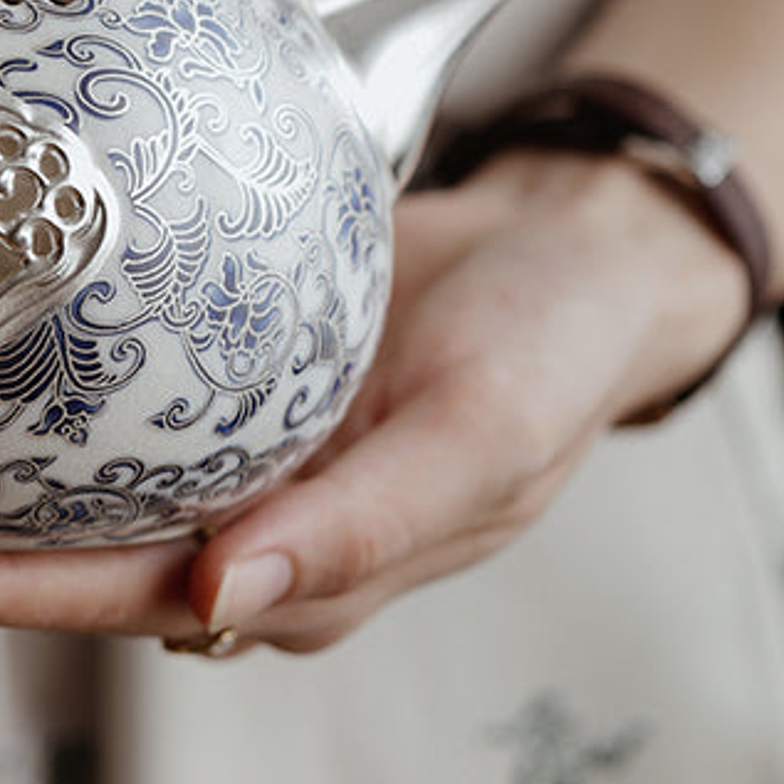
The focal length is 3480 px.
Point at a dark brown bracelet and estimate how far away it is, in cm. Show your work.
Pixel: (646, 147)
Edge pixels: (530, 95), (770, 260)
Size in pixels = √((770 − 530)² + (260 − 95)²) = 291 px
Actual size ≈ 5.4 cm
Distance = focal length × actual size ÷ size in pixels = 3480 × 5.4 ÷ 291 = 64.6 cm
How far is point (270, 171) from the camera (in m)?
0.512
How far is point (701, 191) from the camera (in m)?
0.640
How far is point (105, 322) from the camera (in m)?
0.497
